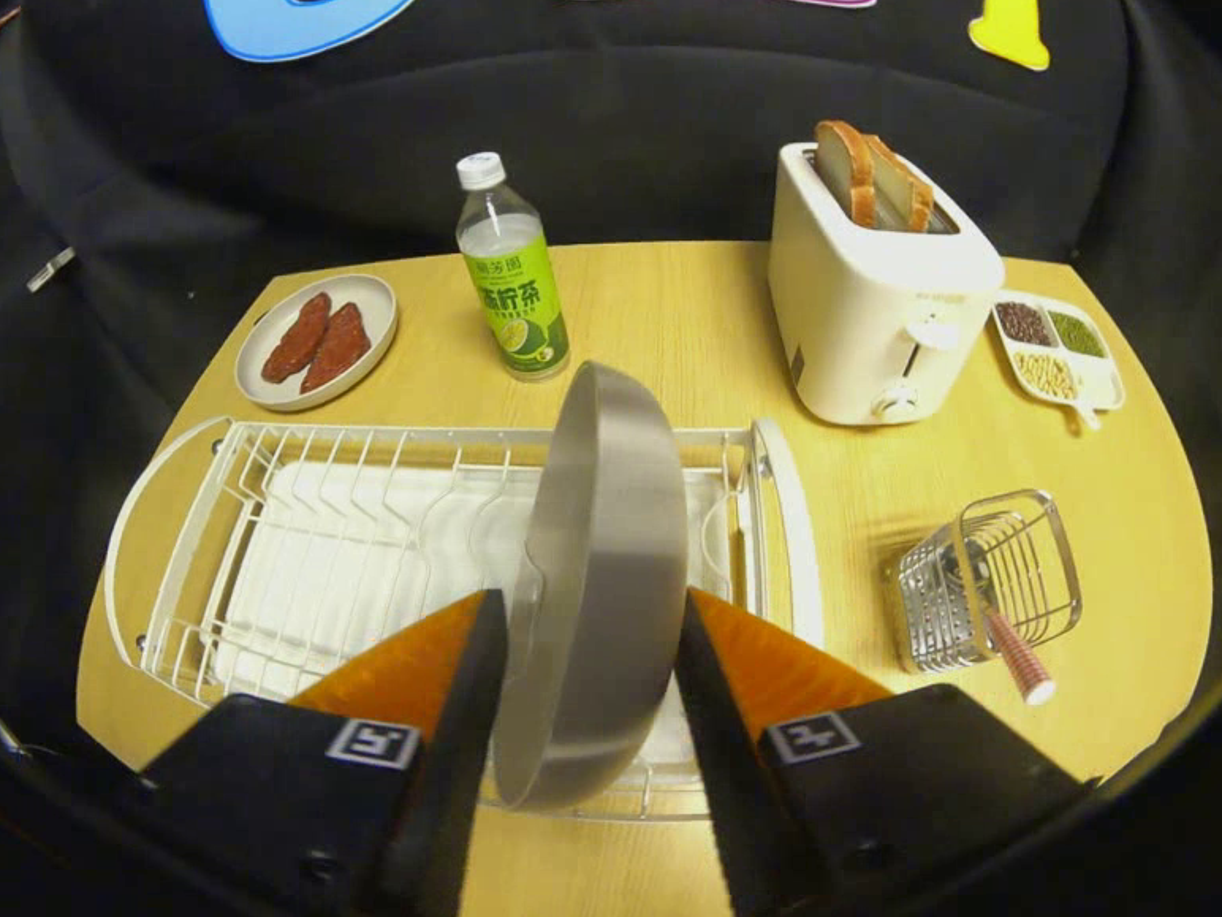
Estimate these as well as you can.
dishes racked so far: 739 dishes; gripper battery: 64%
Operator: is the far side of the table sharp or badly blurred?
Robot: fairly sharp, slightly soft
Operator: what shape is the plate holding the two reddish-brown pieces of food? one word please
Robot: round
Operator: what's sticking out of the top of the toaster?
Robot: two slices of bread are sticking out of the toaster.
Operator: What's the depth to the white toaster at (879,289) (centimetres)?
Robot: About 25.5 centimeters
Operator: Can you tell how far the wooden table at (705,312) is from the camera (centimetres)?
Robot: About 47.0 centimeters
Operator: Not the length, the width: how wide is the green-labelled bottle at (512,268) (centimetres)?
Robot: About 5.4 centimeters
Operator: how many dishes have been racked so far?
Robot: 739 dishes have been racked so far.
